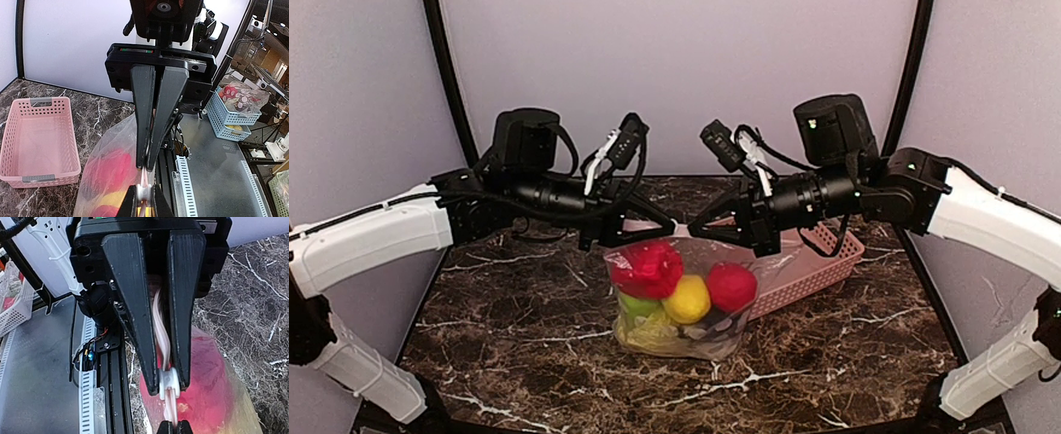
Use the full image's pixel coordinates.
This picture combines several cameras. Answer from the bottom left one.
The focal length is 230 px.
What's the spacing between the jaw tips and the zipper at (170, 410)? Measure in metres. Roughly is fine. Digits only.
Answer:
0.01
